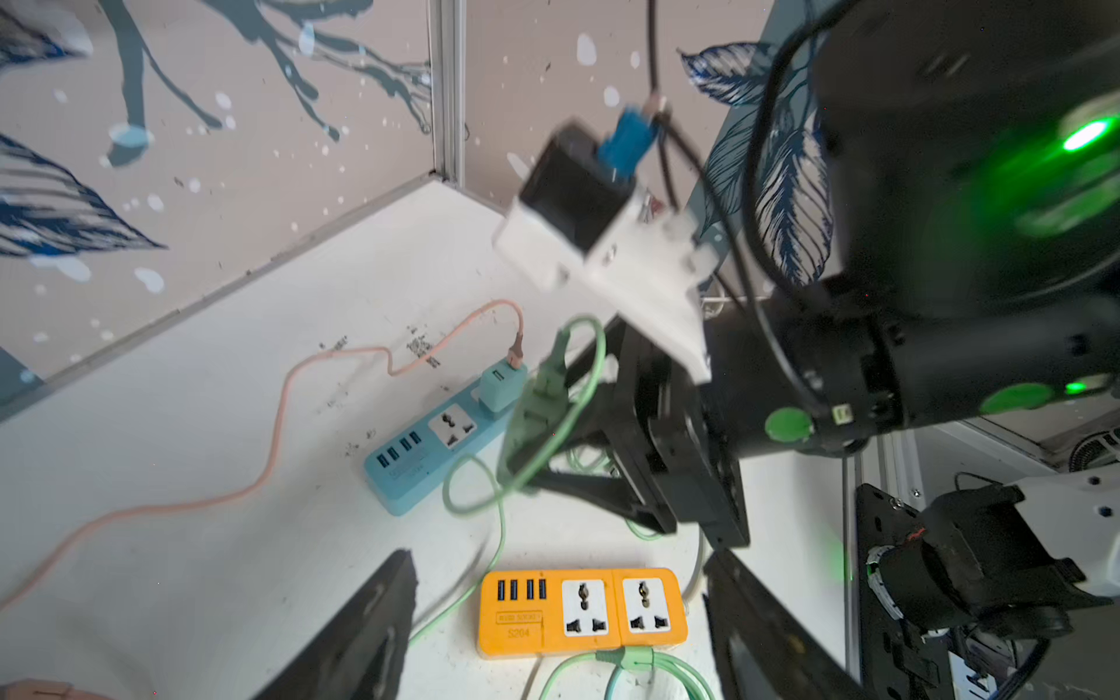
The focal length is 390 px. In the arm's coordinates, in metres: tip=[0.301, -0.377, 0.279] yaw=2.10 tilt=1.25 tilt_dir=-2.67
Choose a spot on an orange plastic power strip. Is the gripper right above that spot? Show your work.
Orange plastic power strip: pixel (582, 611)
Going straight down, the gripper lands at: (493, 688)
Error right in the picture: about 0.061 m
Error up in the picture: about 0.041 m
Picture right, in the arm's axes = (cos(yaw), sin(yaw)) = (cos(2.10), sin(2.10)) = (-0.505, 0.863)
Picture up, in the arm's axes = (-sin(yaw), cos(yaw)) = (-0.863, -0.505)
Move = error right * picture right + error up * picture up = 0.061 * (-0.505, 0.863) + 0.041 * (-0.863, -0.505) = (-0.066, 0.032) m
Goal = tip + move = (0.301, -0.377) + (-0.066, 0.032) = (0.235, -0.345) m
Distance to move = sqrt((-0.066)^2 + 0.032^2) = 0.073 m
Lined up (within 0.02 m)? 0.073 >= 0.02, so no
